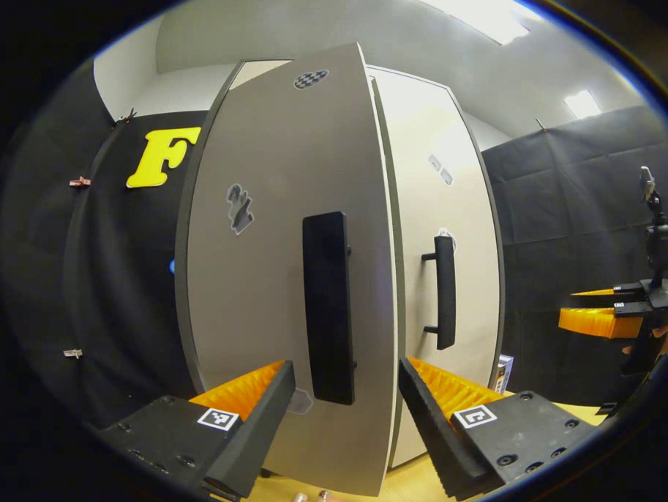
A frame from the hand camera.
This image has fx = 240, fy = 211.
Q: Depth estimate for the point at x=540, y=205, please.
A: 79.5 centimeters
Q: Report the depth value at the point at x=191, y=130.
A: 71.4 centimeters
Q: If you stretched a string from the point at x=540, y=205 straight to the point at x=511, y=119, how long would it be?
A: 195.4 centimeters
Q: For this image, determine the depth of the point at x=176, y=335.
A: 62.1 centimeters
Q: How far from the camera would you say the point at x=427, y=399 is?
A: 8.4 centimeters
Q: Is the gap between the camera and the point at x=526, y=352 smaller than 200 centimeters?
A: yes
